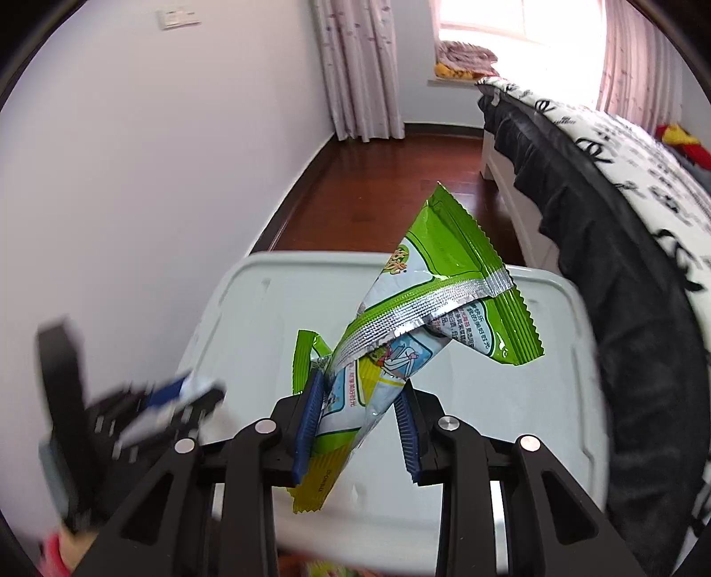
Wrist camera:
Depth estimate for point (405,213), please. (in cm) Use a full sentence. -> As far as I can tell, point (405,213) is 111.1 cm from the camera.
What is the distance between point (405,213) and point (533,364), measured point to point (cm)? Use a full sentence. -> Point (405,213) and point (533,364) are 93.6 cm apart.
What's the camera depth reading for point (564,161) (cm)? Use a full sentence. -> Looking through the camera, point (564,161) is about 39.6 cm away.
